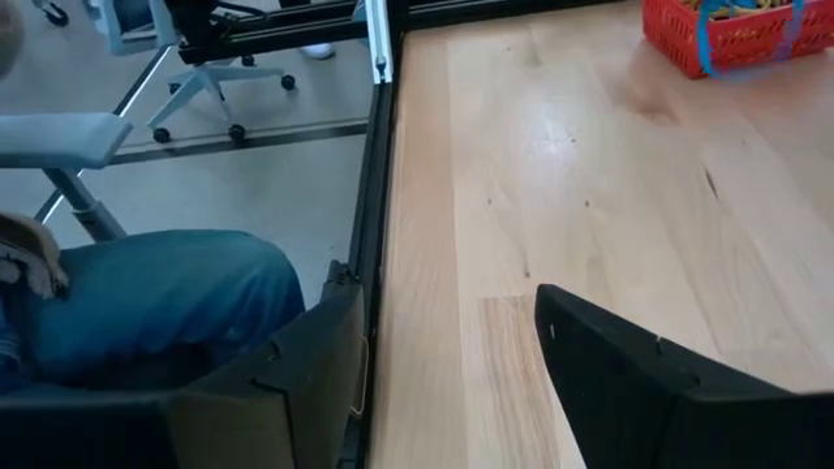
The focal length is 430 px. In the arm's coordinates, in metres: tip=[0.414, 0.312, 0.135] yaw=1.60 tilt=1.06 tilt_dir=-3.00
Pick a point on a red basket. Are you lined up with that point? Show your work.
Red basket: pixel (748, 37)
Spot straight below the gripper: (489, 444)
Error right in the image ≈ 0.238 m
Error up in the image ≈ 0.282 m
Image right, in the arm's axes = (cos(yaw), sin(yaw)) = (cos(1.60), sin(1.60)) = (-0.029, 1.000)
Image up, in the arm's axes = (-sin(yaw), cos(yaw)) = (-1.000, -0.029)
Move = error right × image right + error up × image up = 0.238 × (-0.029, 1.000) + 0.282 × (-1.000, -0.029) = (-0.289, 0.230) m
Target = tip + move = (0.414, 0.312) + (-0.289, 0.230) = (0.125, 0.542) m
Distance to move = √((-0.289)² + 0.230²) = 0.369 m
Lined up (within 0.02 m)? 0.369 ≥ 0.02, so no
